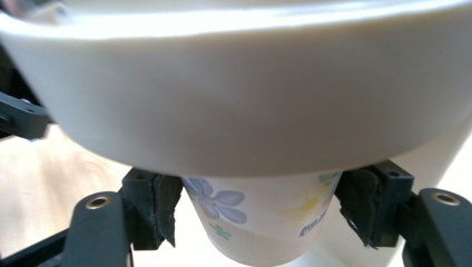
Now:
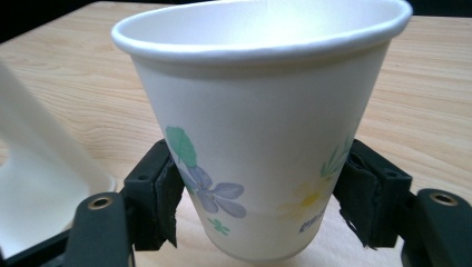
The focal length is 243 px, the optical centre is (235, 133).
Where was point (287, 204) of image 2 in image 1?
moved
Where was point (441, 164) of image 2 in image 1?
out of view
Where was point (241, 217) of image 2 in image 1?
moved
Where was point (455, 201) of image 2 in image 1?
on the gripper
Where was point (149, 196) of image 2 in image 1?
on the gripper
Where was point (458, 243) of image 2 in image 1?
on the gripper
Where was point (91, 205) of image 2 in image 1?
on the gripper
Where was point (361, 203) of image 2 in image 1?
on the gripper
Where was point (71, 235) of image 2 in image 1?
on the gripper
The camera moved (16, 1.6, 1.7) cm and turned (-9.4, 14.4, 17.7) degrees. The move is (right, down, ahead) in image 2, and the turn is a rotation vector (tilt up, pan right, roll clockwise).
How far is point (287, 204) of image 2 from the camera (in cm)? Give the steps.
Same point in image 1: it moved, so can't triangulate
Depth ≈ 6.4 cm
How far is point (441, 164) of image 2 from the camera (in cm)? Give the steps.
Same point in image 1: out of view, so can't triangulate
Depth ≈ 16.6 cm
